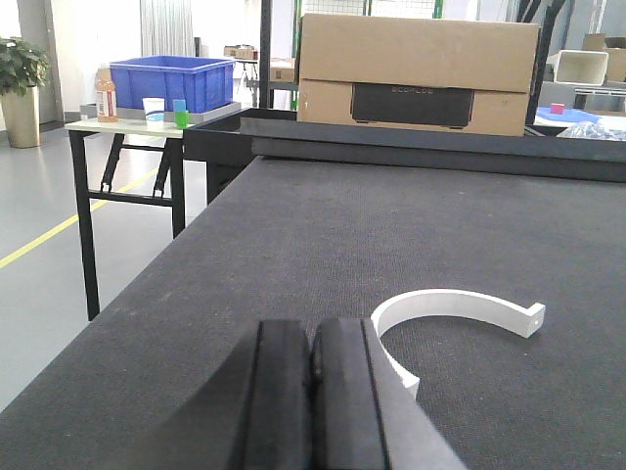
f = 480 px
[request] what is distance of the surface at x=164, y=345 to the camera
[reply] approximately 39.5 centimeters
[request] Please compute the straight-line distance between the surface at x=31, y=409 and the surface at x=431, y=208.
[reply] approximately 59.5 centimeters
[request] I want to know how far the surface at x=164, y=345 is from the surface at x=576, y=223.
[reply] approximately 61.4 centimeters
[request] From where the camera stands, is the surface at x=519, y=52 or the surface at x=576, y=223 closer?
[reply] the surface at x=576, y=223
